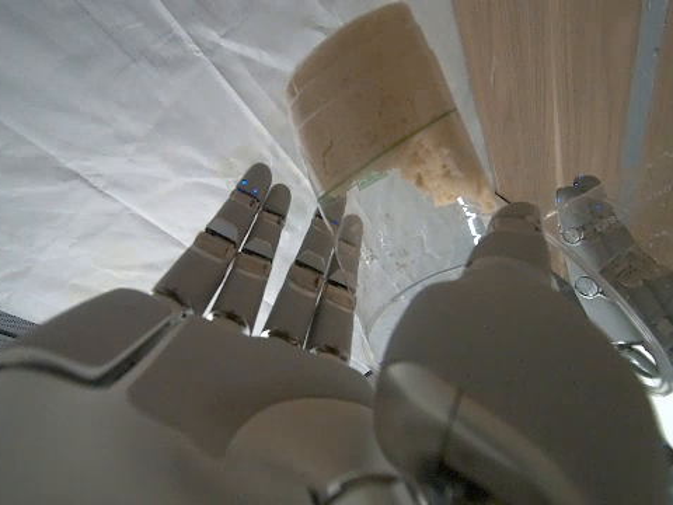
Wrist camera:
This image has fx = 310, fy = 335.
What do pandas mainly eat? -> Pandas mainly eat bamboo.
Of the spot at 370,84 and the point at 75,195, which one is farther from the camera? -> the point at 75,195
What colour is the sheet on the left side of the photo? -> The sheet is white.
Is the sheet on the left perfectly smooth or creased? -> Creased
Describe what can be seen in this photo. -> A grey robot hand with jointed fingers is close to the camera, next to a clear container or bag holding a tan, crumbly material. Part of another robot hand is visible on the right. Behind them are a creased white sheet and a wood-grain surface.
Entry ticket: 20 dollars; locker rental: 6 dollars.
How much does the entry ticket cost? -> The entry ticket costs 20 dollars.
